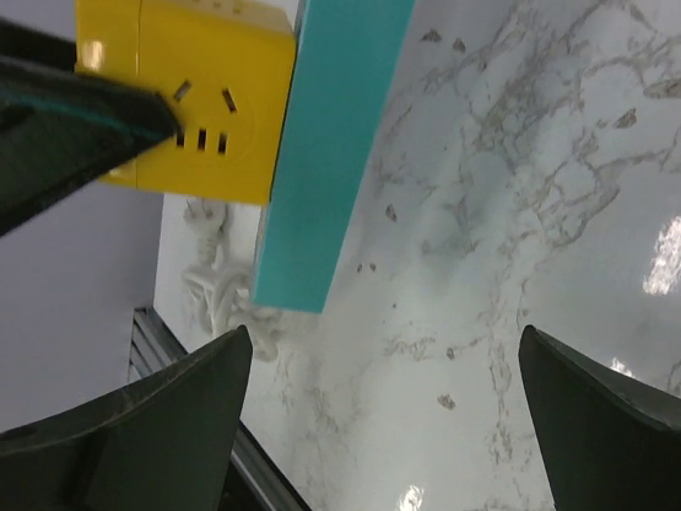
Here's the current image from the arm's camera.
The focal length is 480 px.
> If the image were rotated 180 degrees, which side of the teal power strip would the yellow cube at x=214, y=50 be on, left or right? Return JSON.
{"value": "right"}
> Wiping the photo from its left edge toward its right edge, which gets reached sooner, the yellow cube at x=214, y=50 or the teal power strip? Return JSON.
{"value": "the yellow cube"}
